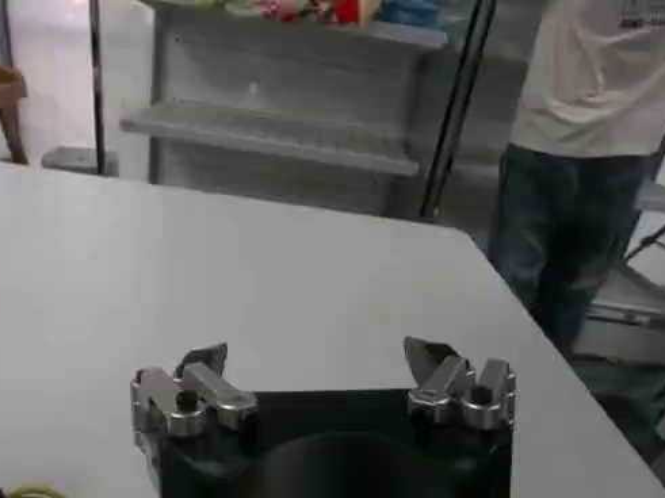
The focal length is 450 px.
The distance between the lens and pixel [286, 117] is 1.640 m.
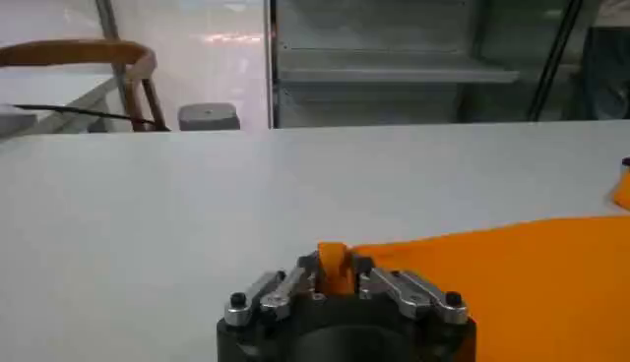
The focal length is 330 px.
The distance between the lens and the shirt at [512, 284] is 0.217 m.
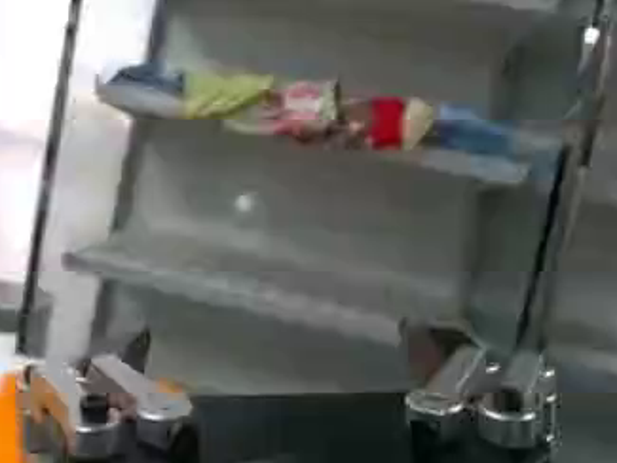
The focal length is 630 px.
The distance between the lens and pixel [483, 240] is 1.589 m.
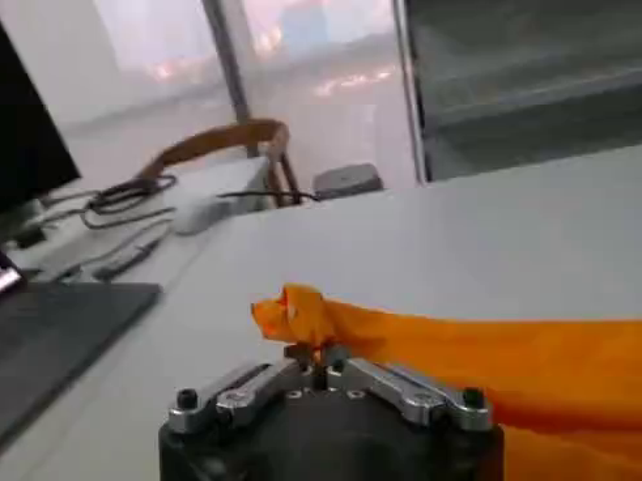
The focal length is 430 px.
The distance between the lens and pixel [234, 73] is 1.812 m.
